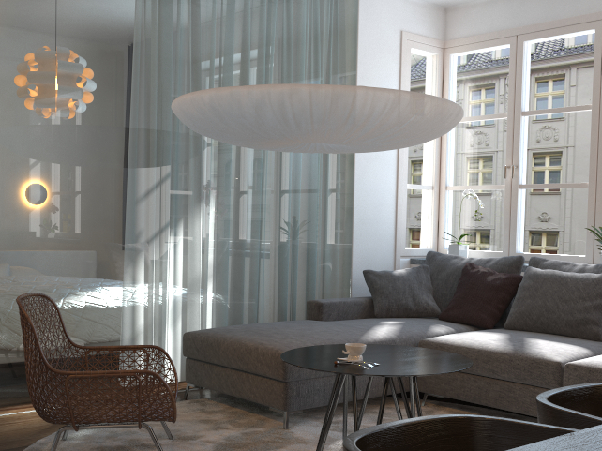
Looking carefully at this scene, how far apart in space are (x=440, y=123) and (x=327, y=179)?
2019 millimetres

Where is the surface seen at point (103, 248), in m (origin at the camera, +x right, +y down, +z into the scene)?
(-1.13, 0.14, 4.77)

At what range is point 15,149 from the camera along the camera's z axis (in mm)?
4442

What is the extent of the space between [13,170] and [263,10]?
199cm

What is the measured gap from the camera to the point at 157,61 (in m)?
4.98

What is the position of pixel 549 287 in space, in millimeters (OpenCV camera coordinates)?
(1494, 373, 4950)

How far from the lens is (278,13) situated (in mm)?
5576

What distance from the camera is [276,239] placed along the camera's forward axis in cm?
559

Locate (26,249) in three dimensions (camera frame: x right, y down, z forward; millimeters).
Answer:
(-1470, 133, 4482)

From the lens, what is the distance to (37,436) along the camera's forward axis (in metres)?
3.99

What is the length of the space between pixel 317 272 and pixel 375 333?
1149mm

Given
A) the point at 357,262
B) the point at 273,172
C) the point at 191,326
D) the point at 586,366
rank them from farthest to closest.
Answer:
the point at 357,262
the point at 273,172
the point at 191,326
the point at 586,366

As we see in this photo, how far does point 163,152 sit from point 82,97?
1.92 ft

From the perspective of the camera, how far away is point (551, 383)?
161 inches

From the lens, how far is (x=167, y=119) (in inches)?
198

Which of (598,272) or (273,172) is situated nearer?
(598,272)

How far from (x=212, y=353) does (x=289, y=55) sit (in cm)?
215

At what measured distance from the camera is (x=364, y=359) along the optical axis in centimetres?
359

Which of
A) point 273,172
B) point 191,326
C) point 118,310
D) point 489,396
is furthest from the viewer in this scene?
point 273,172

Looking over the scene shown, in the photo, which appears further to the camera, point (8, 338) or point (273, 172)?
point (273, 172)

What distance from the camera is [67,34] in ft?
15.2

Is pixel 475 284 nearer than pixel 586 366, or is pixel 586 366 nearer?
pixel 586 366

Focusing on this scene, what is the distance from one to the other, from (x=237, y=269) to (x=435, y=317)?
53.9 inches
